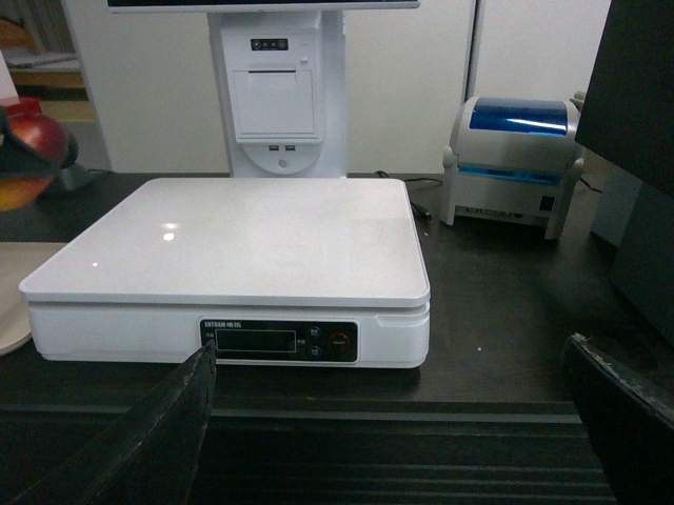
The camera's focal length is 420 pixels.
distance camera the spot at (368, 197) ~53.4 cm
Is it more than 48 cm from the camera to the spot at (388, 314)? No
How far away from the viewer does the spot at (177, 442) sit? ~8.3 cm
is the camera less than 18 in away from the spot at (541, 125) No
